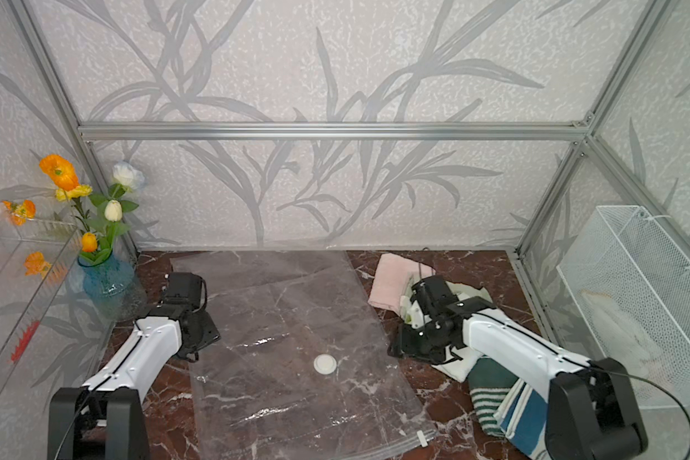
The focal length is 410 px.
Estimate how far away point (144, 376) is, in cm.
52.6
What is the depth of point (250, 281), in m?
1.161
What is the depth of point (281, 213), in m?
1.179
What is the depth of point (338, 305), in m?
1.109
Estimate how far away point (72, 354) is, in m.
0.977
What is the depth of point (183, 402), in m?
0.929
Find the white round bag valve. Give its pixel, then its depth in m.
(325, 364), 0.973 m
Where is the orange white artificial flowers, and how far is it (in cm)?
(98, 216), 92.9 cm
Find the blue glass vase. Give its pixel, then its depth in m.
(112, 286), 0.989 m
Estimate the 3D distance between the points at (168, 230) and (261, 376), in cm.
54.8
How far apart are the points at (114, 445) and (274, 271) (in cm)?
76.2
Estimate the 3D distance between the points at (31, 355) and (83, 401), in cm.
50.7
